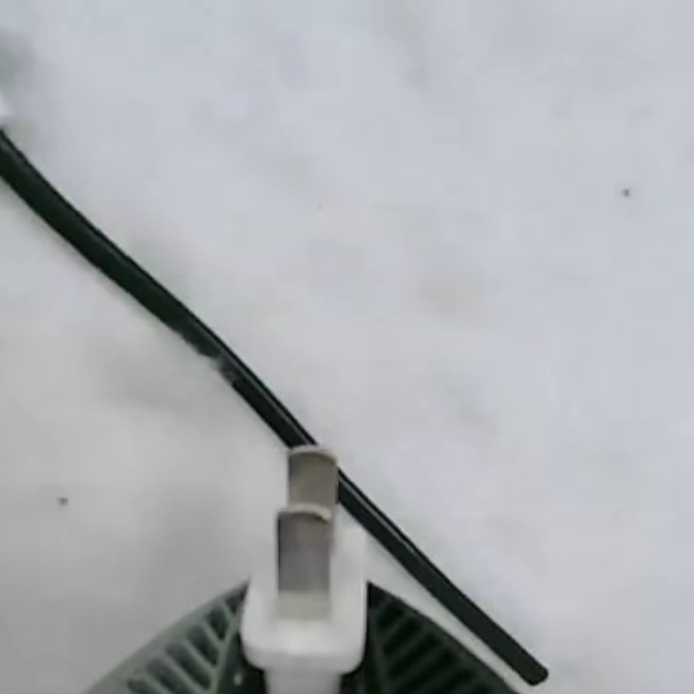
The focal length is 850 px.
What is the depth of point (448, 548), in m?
0.146
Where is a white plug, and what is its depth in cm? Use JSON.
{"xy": [307, 593], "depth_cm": 11.4}
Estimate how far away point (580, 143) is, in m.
0.122
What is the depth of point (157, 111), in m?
0.124
